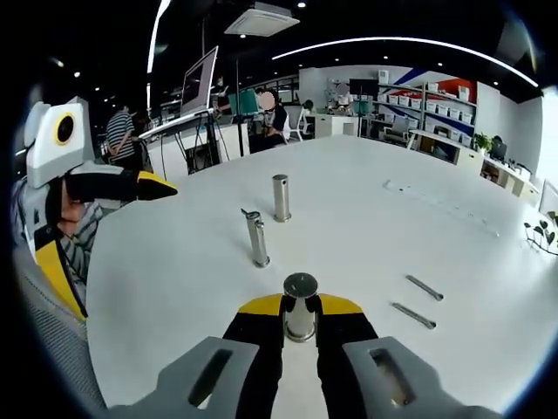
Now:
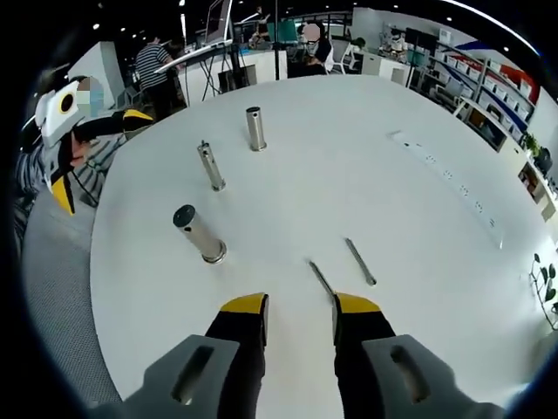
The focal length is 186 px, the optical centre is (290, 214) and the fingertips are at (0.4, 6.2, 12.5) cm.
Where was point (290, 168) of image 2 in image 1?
[326, 232]
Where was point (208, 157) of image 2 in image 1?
[259, 228]
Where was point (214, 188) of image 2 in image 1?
[257, 264]
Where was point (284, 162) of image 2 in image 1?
[317, 228]
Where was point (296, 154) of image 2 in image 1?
[323, 219]
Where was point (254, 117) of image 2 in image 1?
[282, 185]
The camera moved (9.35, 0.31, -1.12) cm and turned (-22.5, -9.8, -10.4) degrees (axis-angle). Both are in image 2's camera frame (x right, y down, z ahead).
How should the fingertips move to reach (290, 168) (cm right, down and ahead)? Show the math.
In image 1: (326, 232)
Lens distortion: small
Without the rotation = (326, 232) rotated by (22.5, 9.8, 10.4) degrees = (365, 167)
Disparity in x = 365 - 290 = 75 px
Pixels from centre = 365 - 290 = 75 px
Depth = (focal length · move right - pixels from centre · move ahead) / disparity = (186 · 9.35 - 75 · (-1.12)) / 75 = (1739.1 - (-84)) / 75 = 1823.1 / 75 = 24.3 cm
Right of the camera = (x - centre x) · depth / focal length = (290 - 290) · 24.3 / 186 = 0.0 cm
Down from the camera = (y - centre y) · depth / focal length = (168 - 214) · 24.3 / 186 = -6.0 cm
Offset = (right, down, depth) - fingertips = (0.0, -6.0, 24.3) - (0.4, 6.2, 12.5) = (-0.4, -12.2, 11.8) cm
Between the fingers? no
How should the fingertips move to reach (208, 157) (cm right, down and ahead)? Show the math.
In image 1: (259, 228)
Lens distortion: too large to triangulate
Depth by eye ≈ 17.7 cm
Right of the camera ≈ -8.6 cm
Down from the camera ≈ -6.0 cm
Offset = (right, down, depth) - fingertips = (-8.6, -6.0, 17.7) - (0.4, 6.2, 12.5) = (-9.0, -12.2, 5.2) cm
Between the fingers? no
